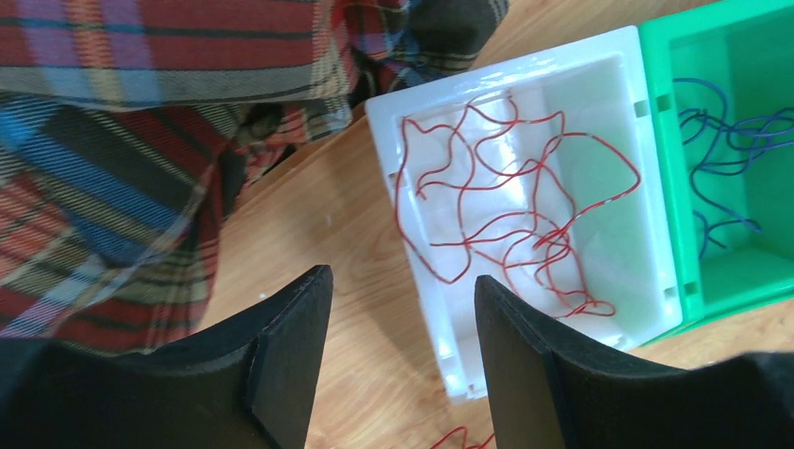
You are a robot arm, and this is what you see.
the green plastic bin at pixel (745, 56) forward offset from fingertips along the gripper's pointing direction - 6 inches.
the green plastic bin offset left or right of the fingertips - Right 8 inches.
